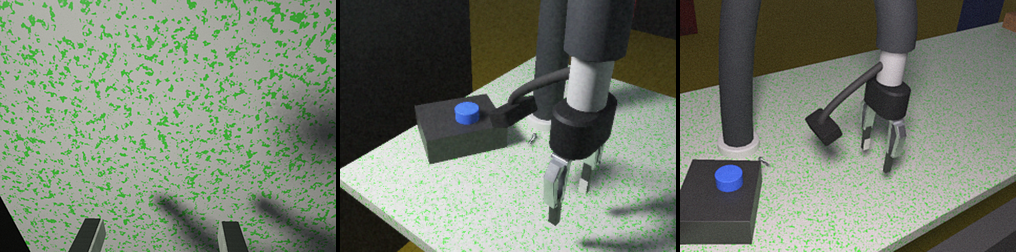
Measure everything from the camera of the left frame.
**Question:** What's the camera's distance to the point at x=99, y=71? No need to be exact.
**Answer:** 15 centimeters

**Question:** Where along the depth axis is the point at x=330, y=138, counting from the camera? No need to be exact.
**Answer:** 17 centimeters

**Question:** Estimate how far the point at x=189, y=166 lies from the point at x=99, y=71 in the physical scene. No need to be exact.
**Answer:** 10 centimeters

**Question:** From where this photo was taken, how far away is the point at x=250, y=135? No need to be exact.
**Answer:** 17 centimeters

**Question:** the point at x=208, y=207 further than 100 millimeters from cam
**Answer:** Yes

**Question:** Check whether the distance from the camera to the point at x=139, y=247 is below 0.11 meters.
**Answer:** No

